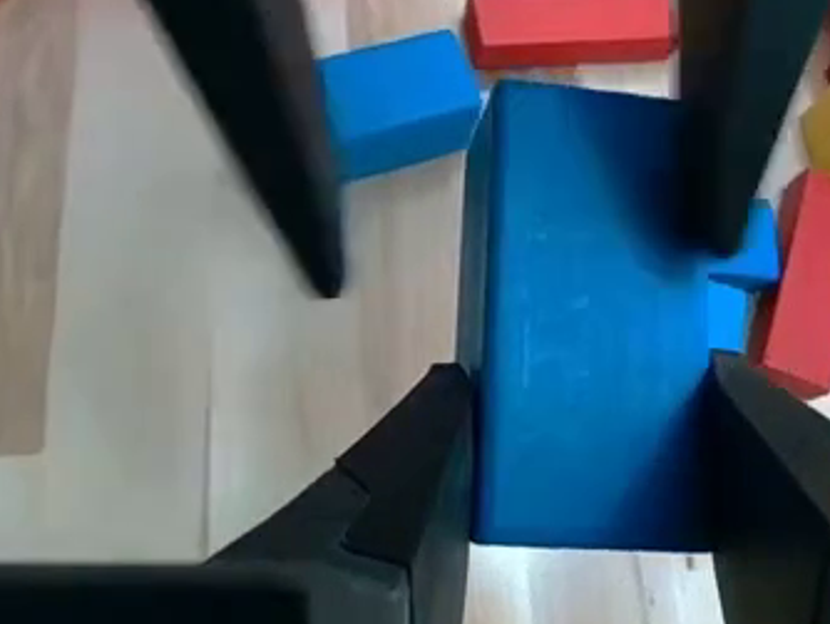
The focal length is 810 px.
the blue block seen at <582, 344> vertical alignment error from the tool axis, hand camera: Up: 0.4 inches
